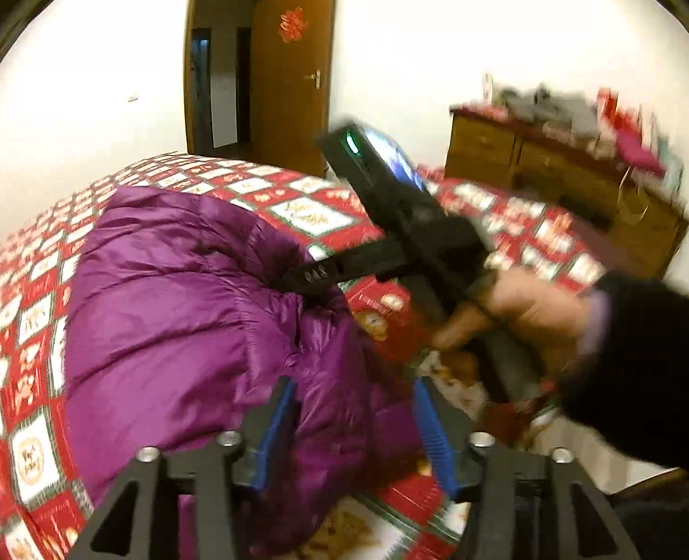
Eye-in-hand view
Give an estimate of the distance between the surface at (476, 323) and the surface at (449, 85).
161.6cm

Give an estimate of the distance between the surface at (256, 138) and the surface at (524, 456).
274.6cm

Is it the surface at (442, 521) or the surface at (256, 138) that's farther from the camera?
the surface at (256, 138)

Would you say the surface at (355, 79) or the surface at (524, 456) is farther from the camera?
the surface at (355, 79)

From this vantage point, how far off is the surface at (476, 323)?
15.5cm

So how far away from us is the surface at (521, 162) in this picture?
90.9cm

